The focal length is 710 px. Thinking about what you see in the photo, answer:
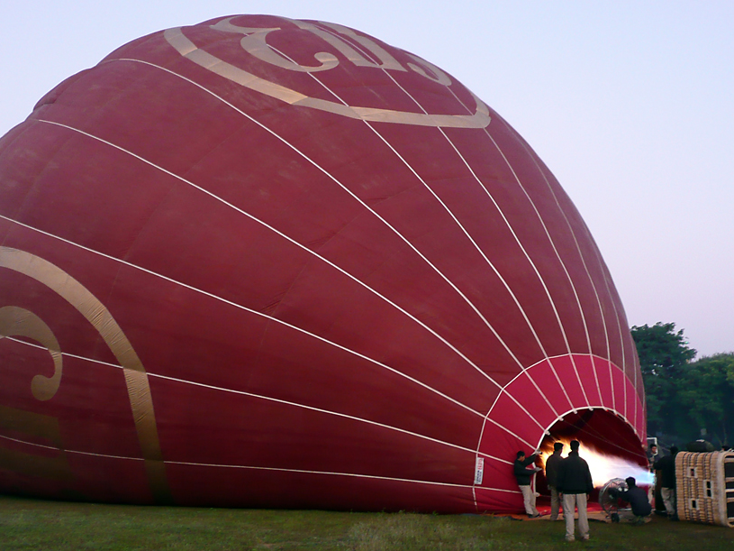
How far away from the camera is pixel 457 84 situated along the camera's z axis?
1124 cm

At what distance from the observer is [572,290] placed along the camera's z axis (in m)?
8.71

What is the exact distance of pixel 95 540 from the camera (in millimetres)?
5939

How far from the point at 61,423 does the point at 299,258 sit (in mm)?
3420

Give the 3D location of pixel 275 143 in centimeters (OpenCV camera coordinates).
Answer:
(-111, -159, 859)

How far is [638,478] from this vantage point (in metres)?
8.75

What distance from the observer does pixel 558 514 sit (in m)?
7.82

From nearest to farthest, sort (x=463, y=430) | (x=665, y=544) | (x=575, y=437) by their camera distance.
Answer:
(x=665, y=544) → (x=463, y=430) → (x=575, y=437)

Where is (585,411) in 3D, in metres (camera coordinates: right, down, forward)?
(2.66, 1.65, 8.68)

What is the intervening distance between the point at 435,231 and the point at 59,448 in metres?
5.10

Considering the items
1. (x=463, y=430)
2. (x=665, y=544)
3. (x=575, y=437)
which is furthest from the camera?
(x=575, y=437)

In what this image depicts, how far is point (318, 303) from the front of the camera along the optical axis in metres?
7.63

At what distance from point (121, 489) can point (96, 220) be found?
314cm

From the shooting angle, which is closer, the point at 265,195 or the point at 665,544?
the point at 665,544

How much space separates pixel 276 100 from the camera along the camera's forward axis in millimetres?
9024

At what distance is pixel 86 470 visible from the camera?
8.28 meters

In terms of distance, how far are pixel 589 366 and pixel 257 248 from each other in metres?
4.03

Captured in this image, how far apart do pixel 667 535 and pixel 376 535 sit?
2.83 m

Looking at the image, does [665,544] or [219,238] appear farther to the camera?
[219,238]

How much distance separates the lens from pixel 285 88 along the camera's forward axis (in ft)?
30.1

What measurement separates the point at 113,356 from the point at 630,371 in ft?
20.7

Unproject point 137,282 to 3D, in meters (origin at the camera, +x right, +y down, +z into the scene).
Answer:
(-2.58, 0.08, 7.96)

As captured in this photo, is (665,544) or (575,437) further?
(575,437)
